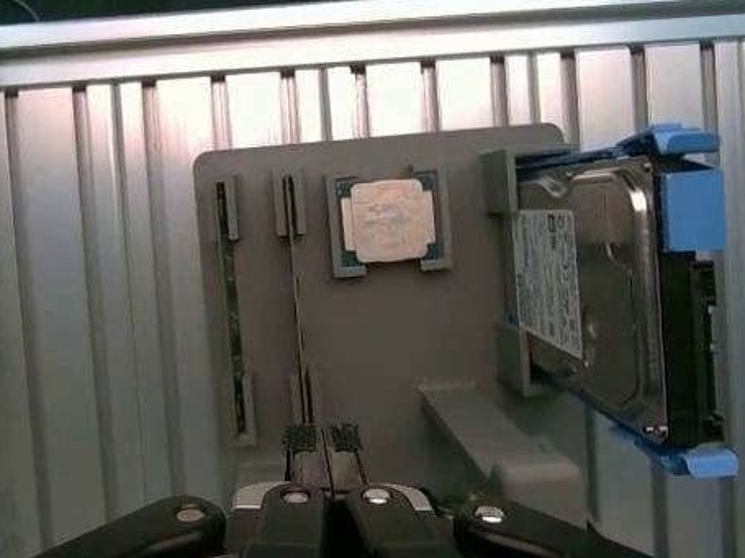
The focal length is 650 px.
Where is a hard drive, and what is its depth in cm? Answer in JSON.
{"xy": [616, 301], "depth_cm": 23.5}
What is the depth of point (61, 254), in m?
0.369
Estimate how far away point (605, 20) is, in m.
0.365
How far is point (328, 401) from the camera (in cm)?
36.2
